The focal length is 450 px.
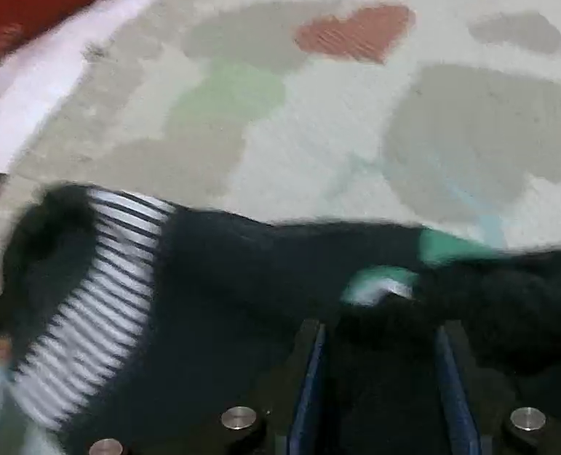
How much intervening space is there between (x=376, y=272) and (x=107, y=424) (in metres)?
0.119

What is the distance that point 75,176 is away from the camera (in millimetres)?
306

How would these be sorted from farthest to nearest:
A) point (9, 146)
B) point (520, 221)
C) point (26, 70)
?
point (26, 70) > point (9, 146) > point (520, 221)

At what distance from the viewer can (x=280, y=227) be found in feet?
0.630

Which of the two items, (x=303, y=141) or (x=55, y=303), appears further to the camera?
(x=303, y=141)

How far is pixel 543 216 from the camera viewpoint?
0.174m

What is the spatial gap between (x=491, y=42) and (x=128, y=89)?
11.21 inches

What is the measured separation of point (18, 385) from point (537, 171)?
0.258 metres

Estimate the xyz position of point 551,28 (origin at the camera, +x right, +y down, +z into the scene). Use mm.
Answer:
(182, -140, 244)

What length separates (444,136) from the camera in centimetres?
21.7

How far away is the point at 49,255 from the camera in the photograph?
0.665 feet

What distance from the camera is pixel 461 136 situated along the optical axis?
214 mm

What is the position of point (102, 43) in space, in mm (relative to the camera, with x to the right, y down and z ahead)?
(-193, -184, 409)

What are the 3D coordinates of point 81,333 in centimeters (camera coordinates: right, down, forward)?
(-8.8, 4.5, 17.6)

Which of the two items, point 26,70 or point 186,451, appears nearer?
point 186,451

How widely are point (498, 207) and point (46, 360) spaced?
0.212 m

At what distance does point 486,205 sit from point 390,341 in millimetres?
99

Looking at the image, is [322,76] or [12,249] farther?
[322,76]

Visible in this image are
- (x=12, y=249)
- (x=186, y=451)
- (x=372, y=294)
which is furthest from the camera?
(x=12, y=249)

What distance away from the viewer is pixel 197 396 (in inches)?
5.98

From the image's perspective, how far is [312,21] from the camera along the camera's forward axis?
32.8 centimetres

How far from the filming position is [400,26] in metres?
0.290

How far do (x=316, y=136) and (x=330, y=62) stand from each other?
0.073 m
